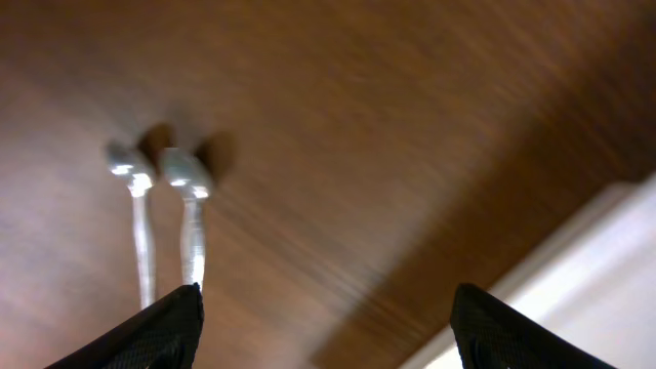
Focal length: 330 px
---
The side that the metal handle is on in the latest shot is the left.
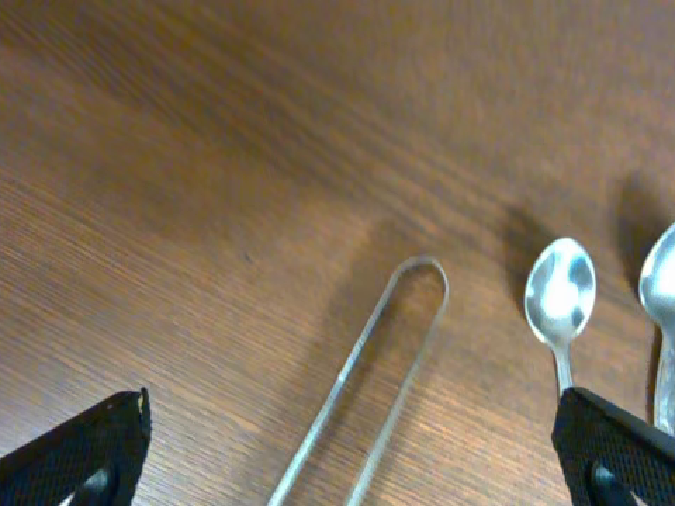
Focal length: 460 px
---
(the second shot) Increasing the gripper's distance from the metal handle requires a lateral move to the left.
